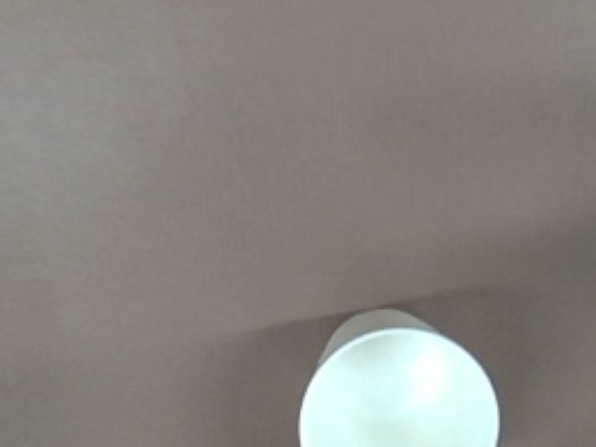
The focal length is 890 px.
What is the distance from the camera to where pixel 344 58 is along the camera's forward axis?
0.412 metres

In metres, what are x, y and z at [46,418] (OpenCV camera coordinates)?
(-0.121, 0.093, 0.437)

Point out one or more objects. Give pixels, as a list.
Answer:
- cup (400,416)

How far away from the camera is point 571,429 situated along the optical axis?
433 millimetres

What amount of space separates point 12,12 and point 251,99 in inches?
4.68

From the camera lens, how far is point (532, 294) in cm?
42.5

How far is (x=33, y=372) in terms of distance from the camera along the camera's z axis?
0.434 metres

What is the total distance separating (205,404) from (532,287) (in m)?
0.167

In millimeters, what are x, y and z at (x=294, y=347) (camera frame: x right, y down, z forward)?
(-2, 59, 430)

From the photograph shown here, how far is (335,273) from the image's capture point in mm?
425

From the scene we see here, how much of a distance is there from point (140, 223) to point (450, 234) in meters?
0.147

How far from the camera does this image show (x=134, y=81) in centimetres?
41.5

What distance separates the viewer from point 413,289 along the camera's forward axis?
426mm

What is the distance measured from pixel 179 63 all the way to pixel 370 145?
9.7 cm

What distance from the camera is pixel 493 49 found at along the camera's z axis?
0.410 metres
